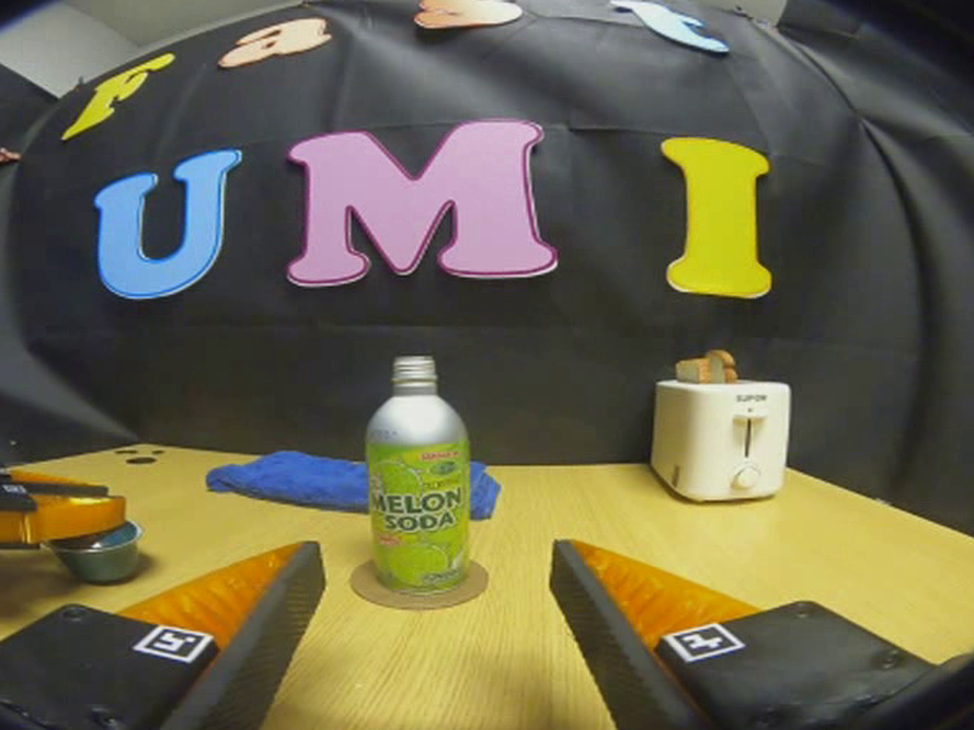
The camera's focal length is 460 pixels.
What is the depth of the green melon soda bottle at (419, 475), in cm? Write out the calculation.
True span ≈ 6.7 cm
Endpoints: (369, 478), (470, 474)
Span in the image = √((470 - 369)² + (478 - 474)²) = 101 px
Depth = focal length × true span / span in the image = 460 × 6.7 / 101 = 30.5 cm
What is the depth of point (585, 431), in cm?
66.1
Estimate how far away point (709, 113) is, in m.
0.506
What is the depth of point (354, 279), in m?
0.637
